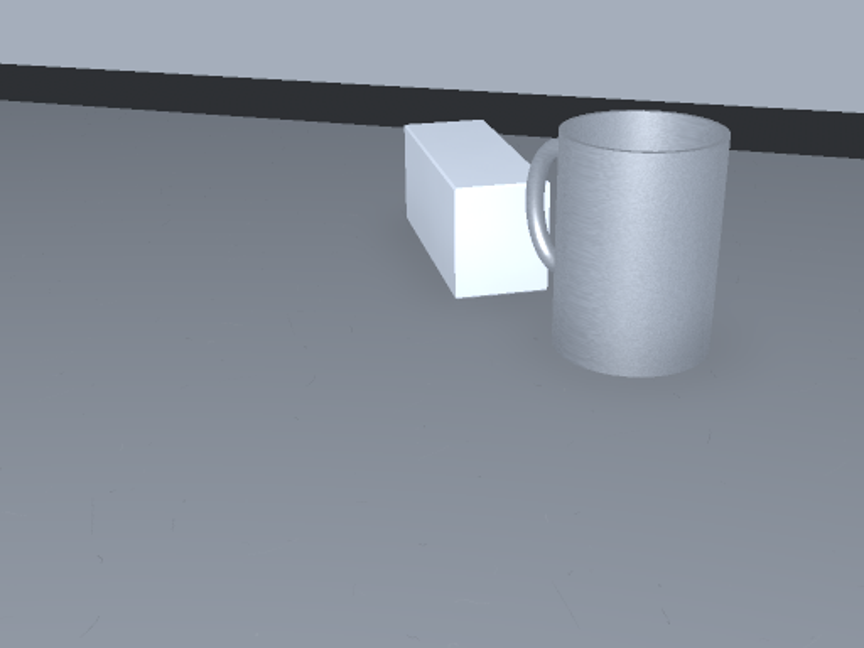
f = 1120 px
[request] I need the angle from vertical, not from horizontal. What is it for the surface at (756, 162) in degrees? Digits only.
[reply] 90
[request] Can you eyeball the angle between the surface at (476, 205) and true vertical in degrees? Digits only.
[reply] 0
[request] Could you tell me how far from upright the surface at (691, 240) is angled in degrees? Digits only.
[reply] 0
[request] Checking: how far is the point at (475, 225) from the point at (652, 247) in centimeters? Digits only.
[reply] 12.6
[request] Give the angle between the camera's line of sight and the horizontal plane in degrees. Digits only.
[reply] 24
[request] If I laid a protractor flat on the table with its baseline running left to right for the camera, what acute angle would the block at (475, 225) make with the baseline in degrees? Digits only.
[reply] 78
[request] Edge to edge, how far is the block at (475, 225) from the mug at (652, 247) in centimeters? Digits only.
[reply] 0.4
